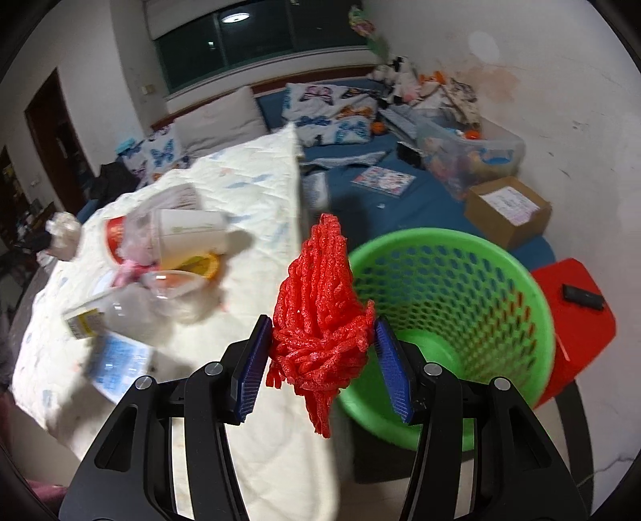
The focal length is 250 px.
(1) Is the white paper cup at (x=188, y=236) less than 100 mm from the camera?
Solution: No.
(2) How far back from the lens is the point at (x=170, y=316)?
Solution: Seen from the camera, the point at (x=170, y=316) lies at a depth of 219 mm.
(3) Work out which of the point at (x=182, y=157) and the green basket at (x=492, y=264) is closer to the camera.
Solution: Between the point at (x=182, y=157) and the green basket at (x=492, y=264), the one that comes first in depth is the green basket at (x=492, y=264).
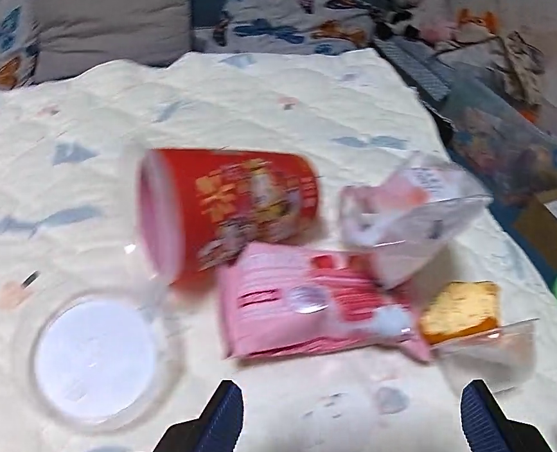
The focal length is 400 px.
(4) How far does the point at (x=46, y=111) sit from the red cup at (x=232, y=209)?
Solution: The 3D distance between the red cup at (x=232, y=209) and the point at (x=46, y=111) comes to 332 mm.
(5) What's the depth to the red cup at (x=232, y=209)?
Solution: The distance from the camera to the red cup at (x=232, y=209) comes out to 209 mm.
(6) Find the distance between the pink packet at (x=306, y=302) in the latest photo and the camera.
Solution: Along the camera's viewing axis, the pink packet at (x=306, y=302) in the latest photo is 198 mm out.
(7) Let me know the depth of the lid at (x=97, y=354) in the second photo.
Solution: The distance from the camera to the lid at (x=97, y=354) in the second photo is 197 mm.
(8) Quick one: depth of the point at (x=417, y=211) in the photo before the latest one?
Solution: Relative to the camera, the point at (x=417, y=211) in the photo before the latest one sits at a depth of 759 mm.
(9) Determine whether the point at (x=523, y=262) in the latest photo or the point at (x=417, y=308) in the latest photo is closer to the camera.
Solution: Checking the point at (x=523, y=262) in the latest photo against the point at (x=417, y=308) in the latest photo, the one with less depth is the point at (x=417, y=308) in the latest photo.
